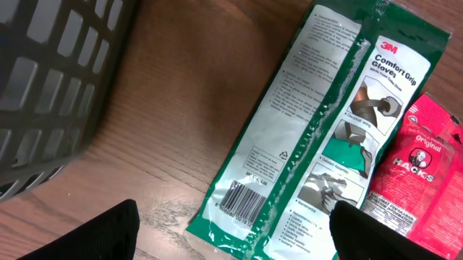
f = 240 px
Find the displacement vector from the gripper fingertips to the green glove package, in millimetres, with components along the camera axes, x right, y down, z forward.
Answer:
(127, -106, 131)
